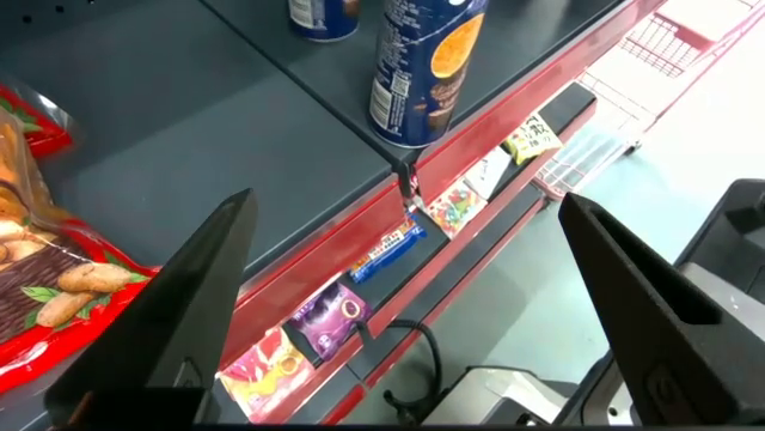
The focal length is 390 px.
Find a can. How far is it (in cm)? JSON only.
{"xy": [432, 28], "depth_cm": 22.3}
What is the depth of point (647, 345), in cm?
8.8
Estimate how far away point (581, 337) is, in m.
1.261
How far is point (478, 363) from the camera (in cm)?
115.7
